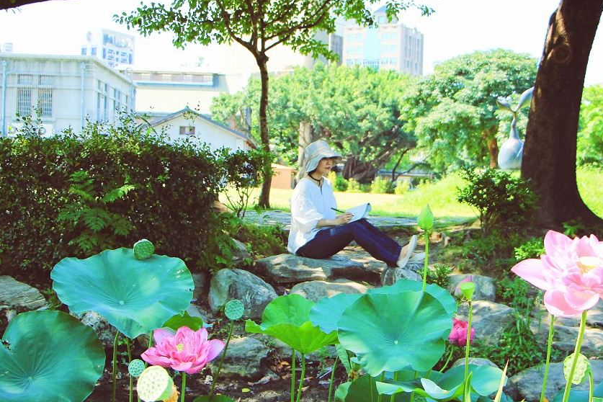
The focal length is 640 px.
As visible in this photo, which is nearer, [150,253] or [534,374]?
[150,253]

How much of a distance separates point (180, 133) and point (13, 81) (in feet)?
32.2

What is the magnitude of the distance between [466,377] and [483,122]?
73.1 feet

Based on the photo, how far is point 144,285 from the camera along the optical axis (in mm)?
1798

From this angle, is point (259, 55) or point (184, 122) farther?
point (184, 122)

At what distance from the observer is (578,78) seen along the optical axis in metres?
6.63

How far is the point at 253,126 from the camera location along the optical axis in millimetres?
39638

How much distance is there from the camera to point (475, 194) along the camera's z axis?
21.1 ft

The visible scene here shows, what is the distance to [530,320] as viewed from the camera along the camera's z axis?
4698 mm

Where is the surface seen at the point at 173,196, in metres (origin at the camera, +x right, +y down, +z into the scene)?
(-0.98, -0.04, 4.88)

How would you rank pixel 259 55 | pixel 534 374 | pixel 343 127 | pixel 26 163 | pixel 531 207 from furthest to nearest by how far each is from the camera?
pixel 343 127 → pixel 259 55 → pixel 531 207 → pixel 26 163 → pixel 534 374

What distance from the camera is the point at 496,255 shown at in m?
6.22

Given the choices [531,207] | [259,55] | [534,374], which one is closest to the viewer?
[534,374]

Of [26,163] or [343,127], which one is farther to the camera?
[343,127]

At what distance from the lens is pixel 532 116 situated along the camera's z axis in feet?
22.6

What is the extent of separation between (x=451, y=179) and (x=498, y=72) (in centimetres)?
680

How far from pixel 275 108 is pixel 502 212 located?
101 ft

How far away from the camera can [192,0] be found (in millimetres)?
10833

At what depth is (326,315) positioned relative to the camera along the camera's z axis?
1.90m

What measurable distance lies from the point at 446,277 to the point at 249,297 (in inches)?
65.5

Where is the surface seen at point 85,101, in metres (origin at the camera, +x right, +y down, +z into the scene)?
(-12.26, -5.66, 35.95)

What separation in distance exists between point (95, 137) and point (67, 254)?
3.01ft

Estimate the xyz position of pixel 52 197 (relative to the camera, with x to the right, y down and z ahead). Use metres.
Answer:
(-1.85, -0.02, 4.70)
